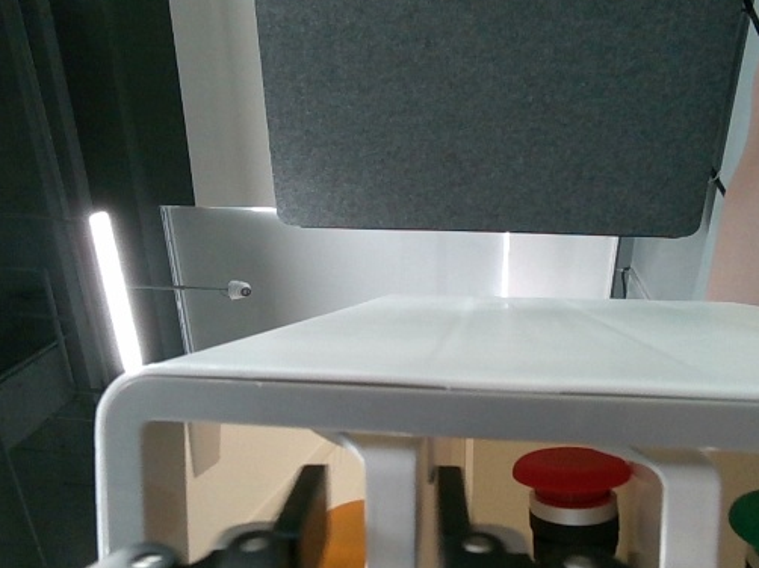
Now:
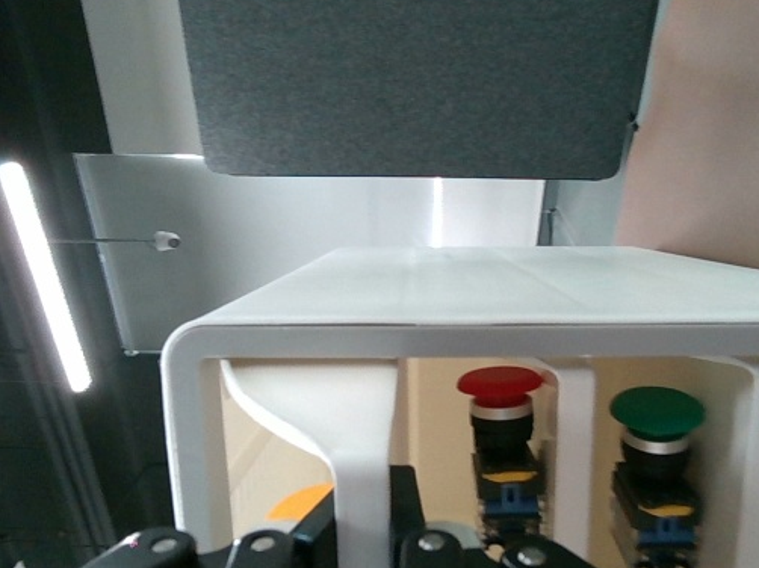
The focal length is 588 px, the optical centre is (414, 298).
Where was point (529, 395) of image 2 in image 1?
[614, 491]
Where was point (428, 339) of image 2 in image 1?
[465, 413]
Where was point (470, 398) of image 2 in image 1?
[531, 491]
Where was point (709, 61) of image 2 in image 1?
out of view
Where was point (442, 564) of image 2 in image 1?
on the gripper
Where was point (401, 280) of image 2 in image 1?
[446, 329]
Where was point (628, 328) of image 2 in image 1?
out of view
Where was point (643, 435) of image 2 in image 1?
out of view
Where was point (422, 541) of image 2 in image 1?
on the gripper
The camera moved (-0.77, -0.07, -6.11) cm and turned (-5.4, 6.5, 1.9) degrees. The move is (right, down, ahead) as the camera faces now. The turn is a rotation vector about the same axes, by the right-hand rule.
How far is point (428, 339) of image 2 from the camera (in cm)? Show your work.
Same point in image 1: (465, 413)
Lens distortion: small
Without the rotation = (465, 413) rotated by (5.4, -6.5, -1.9) degrees = (401, 355)
Disparity in x = 401 - 428 = -27 px
Pixels from centre = 401 - 414 = -13 px
Depth = (focal length * move right - pixels from centre * move ahead) / disparity = (588 * (-0.77) - (-13) * (-6.11)) / (-27) = (-452.76 - 79.43) / (-27) = -532.19 / (-27) = 19.7 cm
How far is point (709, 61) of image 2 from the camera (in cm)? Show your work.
Same point in image 1: out of view, so can't triangulate
Depth: about 43.7 cm
